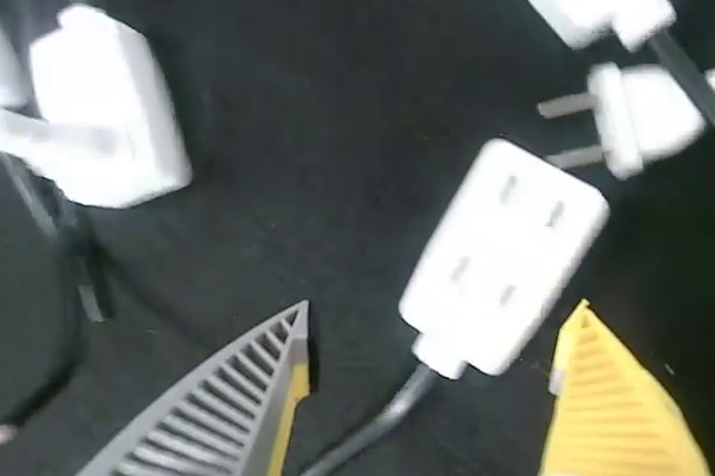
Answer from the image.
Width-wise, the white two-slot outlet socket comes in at 3.2 centimeters.
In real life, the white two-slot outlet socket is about 4.8 centimeters long.
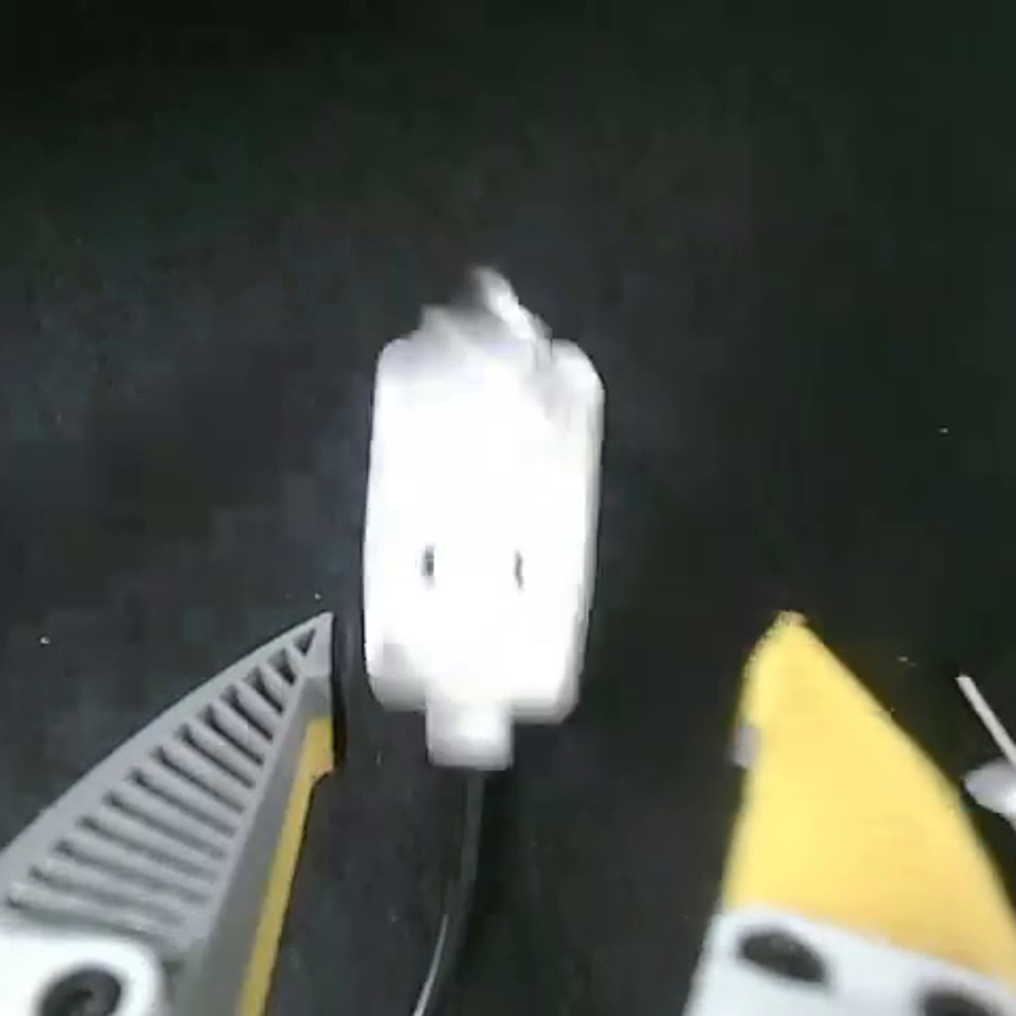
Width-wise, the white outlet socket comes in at 3.0 centimeters.
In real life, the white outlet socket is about 7.2 centimeters long.
